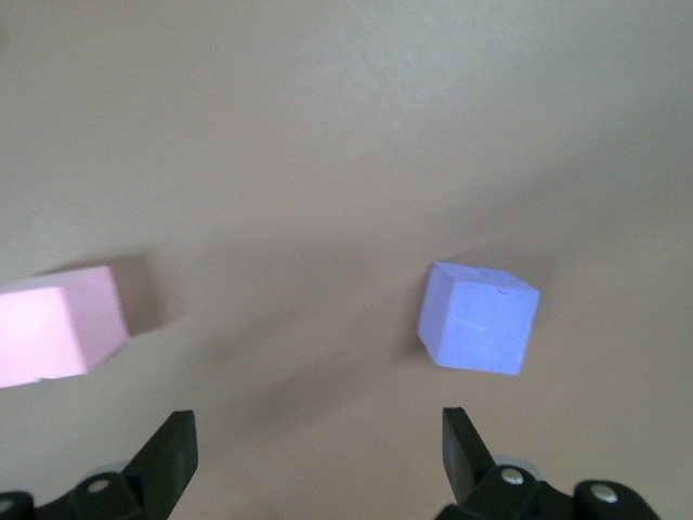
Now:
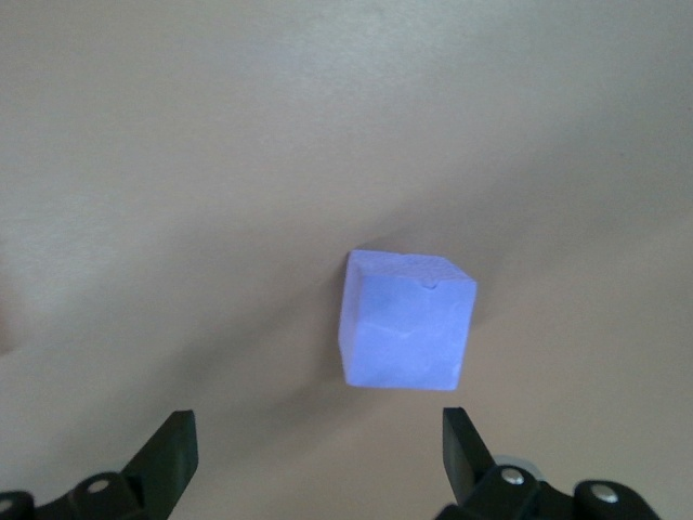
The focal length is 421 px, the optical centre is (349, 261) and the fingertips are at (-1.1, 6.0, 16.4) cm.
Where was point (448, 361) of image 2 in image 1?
[514, 351]
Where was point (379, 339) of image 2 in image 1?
[463, 331]
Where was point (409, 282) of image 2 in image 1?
[488, 288]
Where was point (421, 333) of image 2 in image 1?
[495, 328]
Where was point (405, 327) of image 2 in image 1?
[483, 323]
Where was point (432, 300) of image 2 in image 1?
[505, 303]
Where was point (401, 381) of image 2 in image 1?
[476, 365]
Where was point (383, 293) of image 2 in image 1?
[469, 295]
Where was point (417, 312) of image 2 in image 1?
[493, 311]
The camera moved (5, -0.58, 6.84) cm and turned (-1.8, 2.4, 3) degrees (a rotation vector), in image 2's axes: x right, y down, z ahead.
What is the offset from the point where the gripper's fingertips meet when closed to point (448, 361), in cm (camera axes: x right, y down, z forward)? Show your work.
In image 1: (514, 351)
Lens distortion: small
Corrected for the turn = (514, 351) rotated by (1.8, -2.4, -3) degrees = (497, 328)
Parallax in x = 497 - 448 = 49 px
Pixels from centre = 497 - 349 = 148 px
Depth = (focal length * move right - pixels from centre * move ahead) / parallax = (421 * 5 - 148 * 6.84) / 49 = (2105 - 1012.32) / 49 = 1092.68 / 49 = 22.3 cm
Right of the camera = (x - centre x) * depth / focal length = (448 - 349) * 22.3 / 421 = 5.2 cm
Down from the camera = (y - centre y) * depth / focal length = (361 - 261) * 22.3 / 421 = 5.3 cm
From the fingertips = (right, down, depth) - fingertips = (5.2, 5.3, 22.3) - (-1.1, 6.0, 16.4) = (6.3, -0.7, 5.9) cm
Between the fingers? no
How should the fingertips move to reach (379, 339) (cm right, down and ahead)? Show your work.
In image 1: (463, 331)
Lens distortion: small
Corrected for the turn = (463, 331) rotated by (1.8, -2.4, -3) degrees = (447, 311)
Parallax in x = 447 - 379 = 68 px
Pixels from centre = 447 - 349 = 98 px
Depth = (focal length * move right - pixels from centre * move ahead) / parallax = (421 * 5 - 98 * 6.84) / 68 = (2105 - 670.32) / 68 = 1434.68 / 68 = 21.1 cm
Right of the camera = (x - centre x) * depth / focal length = (379 - 349) * 21.1 / 421 = 1.5 cm
Down from the camera = (y - centre y) * depth / focal length = (339 - 261) * 21.1 / 421 = 3.9 cm
From the fingertips = (right, down, depth) - fingertips = (1.5, 3.9, 21.1) - (-1.1, 6.0, 16.4) = (2.6, -2.1, 4.7) cm
Between the fingers? no
